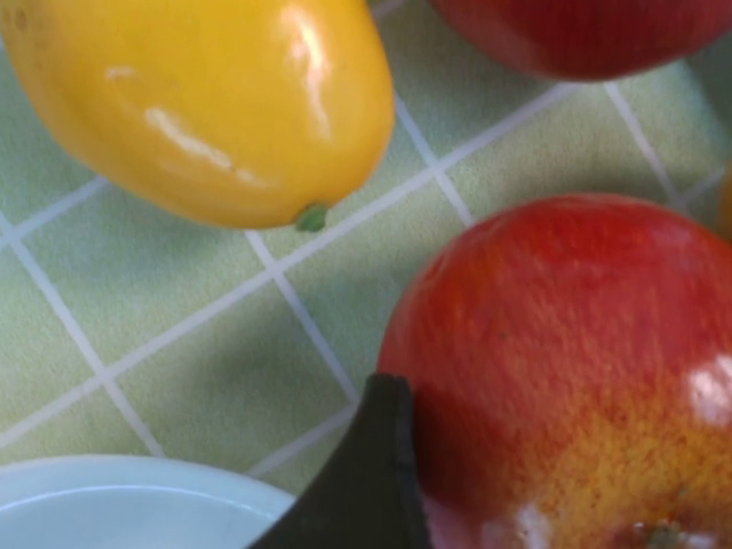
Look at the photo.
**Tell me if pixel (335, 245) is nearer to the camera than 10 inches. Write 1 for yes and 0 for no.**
1

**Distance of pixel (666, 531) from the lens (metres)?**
0.097 metres

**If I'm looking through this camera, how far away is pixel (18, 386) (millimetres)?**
168 millimetres

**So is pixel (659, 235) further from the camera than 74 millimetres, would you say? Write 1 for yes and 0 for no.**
1

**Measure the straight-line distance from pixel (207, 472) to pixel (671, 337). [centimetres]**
9.8 centimetres

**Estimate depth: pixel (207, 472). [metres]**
0.149 metres

